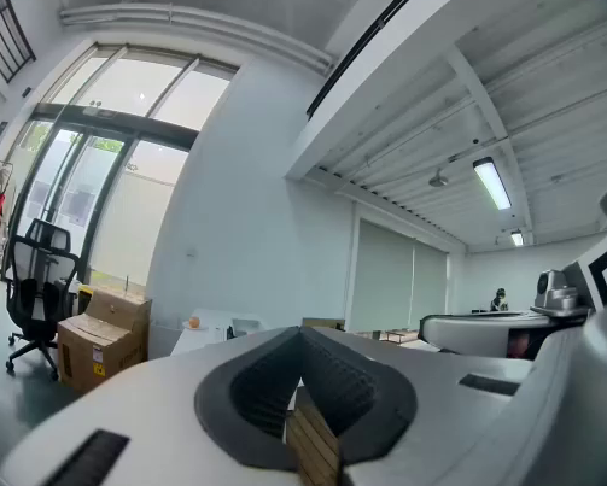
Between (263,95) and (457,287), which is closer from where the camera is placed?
(263,95)

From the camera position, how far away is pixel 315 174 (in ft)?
7.49

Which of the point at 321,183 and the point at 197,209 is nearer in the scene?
the point at 197,209

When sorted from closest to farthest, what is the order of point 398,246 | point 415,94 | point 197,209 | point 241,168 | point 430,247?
point 415,94
point 197,209
point 241,168
point 398,246
point 430,247

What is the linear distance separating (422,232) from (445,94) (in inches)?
116.02

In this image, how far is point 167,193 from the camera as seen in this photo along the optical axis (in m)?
1.86

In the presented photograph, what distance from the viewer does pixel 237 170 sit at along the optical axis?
1964 mm

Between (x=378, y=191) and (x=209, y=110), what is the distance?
2.89 meters

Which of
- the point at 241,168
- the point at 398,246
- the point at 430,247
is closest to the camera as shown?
the point at 241,168

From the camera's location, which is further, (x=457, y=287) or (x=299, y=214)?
(x=457, y=287)

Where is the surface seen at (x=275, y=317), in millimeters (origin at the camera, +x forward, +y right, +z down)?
(1954, -309, 838)

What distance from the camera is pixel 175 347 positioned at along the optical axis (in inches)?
27.77

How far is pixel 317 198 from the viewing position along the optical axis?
2368 mm

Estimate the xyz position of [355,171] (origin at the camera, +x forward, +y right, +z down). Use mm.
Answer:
(2230, 681, -933)

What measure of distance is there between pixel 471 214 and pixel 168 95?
5.47 m

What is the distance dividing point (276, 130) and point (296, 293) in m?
2.16

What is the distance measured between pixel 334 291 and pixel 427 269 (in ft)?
8.97

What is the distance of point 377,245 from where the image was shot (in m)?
3.01

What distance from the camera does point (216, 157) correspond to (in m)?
1.88

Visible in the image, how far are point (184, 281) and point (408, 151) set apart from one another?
2721 mm

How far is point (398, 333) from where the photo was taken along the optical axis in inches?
119.74

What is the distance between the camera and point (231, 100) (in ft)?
6.57

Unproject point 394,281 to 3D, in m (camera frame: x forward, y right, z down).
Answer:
(3.091, 1.642, 0.718)
